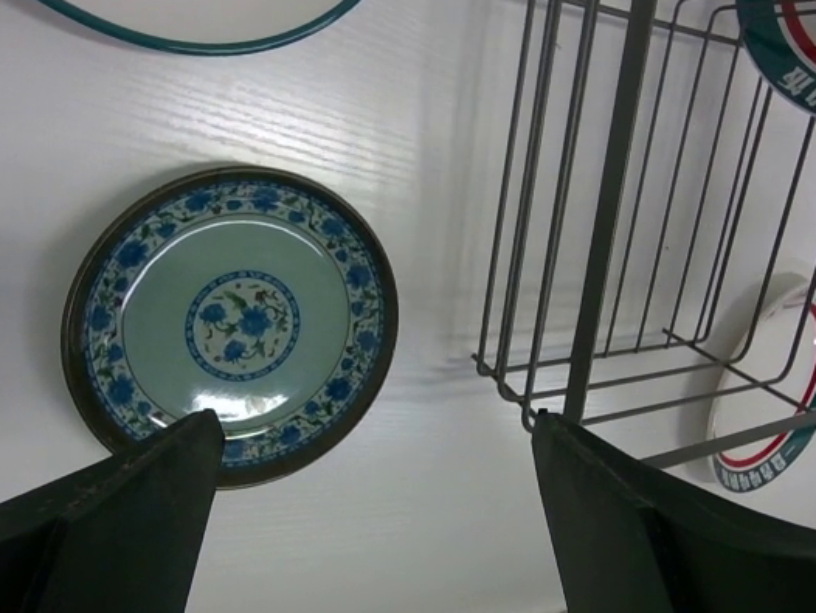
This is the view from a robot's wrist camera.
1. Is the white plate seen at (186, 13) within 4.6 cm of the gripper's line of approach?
No
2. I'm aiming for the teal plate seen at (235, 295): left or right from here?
Left
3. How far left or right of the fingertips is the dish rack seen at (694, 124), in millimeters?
Right: 198 mm
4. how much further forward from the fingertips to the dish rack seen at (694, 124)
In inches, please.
10.9 in
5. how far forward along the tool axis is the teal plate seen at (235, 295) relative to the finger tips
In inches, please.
4.5 in
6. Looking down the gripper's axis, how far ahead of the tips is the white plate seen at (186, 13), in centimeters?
16.5 cm
